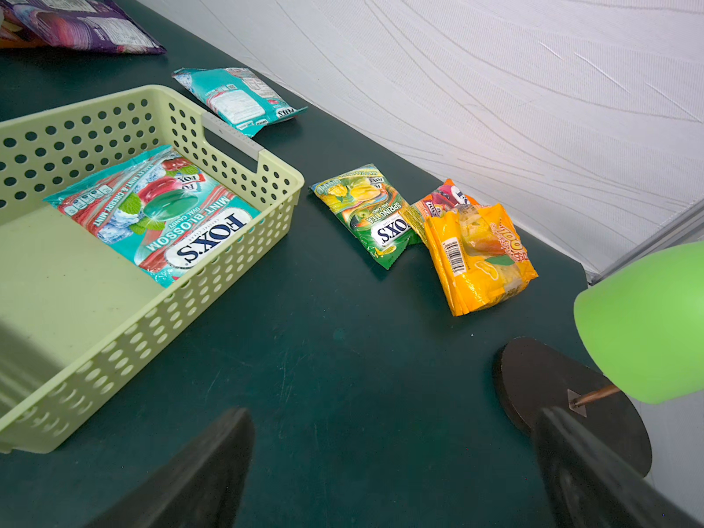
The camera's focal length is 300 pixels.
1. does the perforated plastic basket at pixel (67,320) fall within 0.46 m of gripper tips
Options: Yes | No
Yes
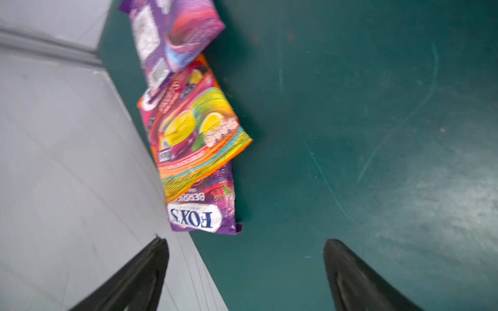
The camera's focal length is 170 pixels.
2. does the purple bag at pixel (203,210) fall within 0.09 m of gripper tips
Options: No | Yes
No
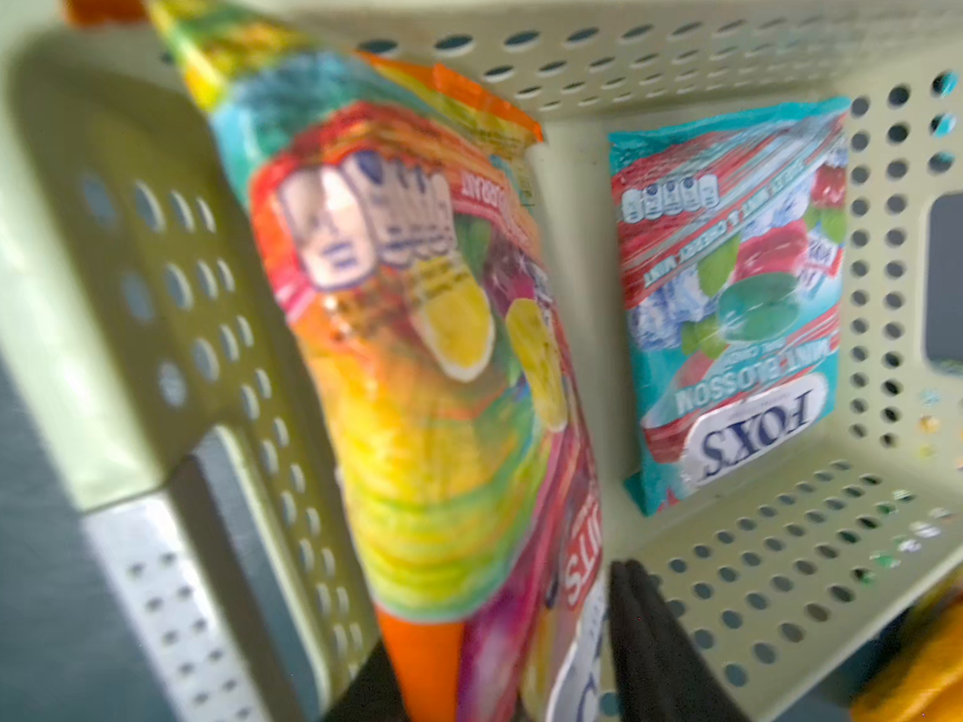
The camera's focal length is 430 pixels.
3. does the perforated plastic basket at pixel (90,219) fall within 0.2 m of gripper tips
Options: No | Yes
Yes
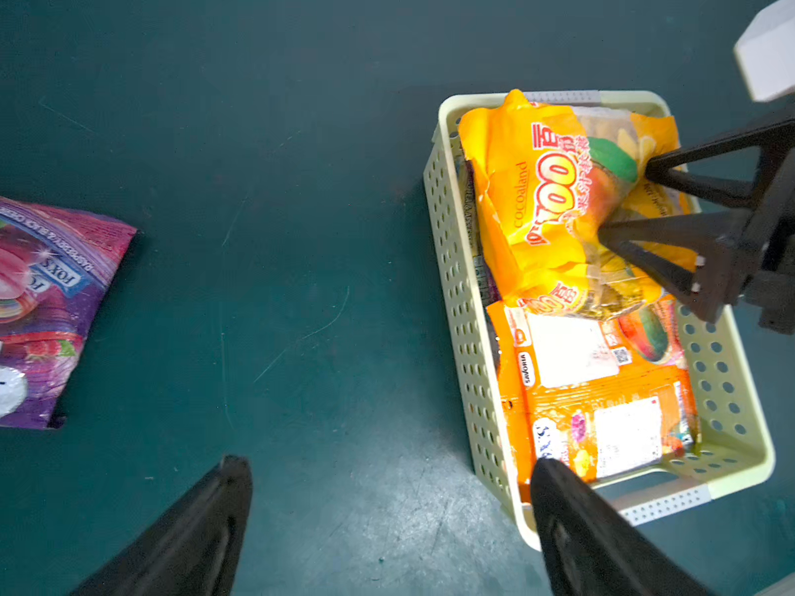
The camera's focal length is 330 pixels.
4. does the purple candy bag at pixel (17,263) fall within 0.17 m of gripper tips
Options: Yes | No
No
